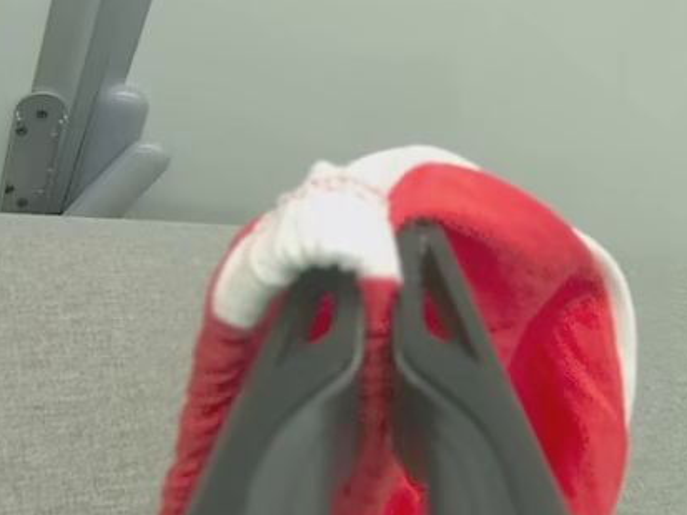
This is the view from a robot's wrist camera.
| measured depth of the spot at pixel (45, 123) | 613 millimeters |
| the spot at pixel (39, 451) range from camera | 260 millimeters |
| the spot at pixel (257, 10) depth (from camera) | 624 millimeters |
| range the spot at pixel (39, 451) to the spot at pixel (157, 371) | 55 millimeters |
